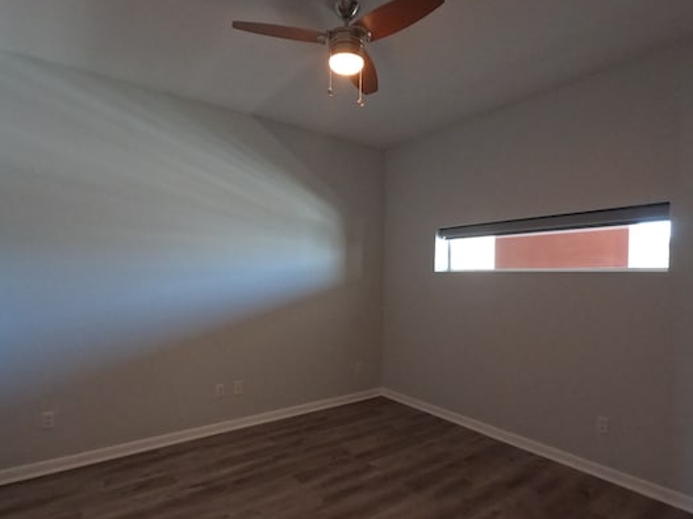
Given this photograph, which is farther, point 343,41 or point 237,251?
point 237,251

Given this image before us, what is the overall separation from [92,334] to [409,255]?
2747mm

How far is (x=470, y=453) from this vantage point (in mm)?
2803

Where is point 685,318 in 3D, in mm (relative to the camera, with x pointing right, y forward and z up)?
(1928, 2185, -339)

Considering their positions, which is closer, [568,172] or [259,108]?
[568,172]

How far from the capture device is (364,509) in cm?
214

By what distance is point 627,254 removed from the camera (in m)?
2.53

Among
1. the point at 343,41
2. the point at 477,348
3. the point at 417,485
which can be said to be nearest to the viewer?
the point at 343,41

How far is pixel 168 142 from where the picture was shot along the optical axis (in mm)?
3120

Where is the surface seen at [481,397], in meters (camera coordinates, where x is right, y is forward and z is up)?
(1.13, 3.24, -1.16)

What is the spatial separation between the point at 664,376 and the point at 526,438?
1072 millimetres

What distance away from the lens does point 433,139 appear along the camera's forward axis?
3.83 m

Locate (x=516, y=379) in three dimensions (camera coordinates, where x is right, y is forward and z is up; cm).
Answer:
(132, 300, -93)

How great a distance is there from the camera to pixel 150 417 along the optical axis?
9.70 feet

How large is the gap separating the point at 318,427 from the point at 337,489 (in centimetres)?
97

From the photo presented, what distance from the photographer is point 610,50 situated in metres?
2.40

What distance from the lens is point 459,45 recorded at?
240 centimetres

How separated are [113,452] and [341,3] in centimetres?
319

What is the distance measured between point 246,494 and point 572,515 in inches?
72.2

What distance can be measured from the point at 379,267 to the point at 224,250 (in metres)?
1.67

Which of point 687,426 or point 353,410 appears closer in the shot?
point 687,426

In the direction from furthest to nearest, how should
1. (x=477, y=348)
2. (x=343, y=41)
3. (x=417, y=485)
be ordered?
(x=477, y=348) > (x=417, y=485) > (x=343, y=41)

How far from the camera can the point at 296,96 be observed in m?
3.14
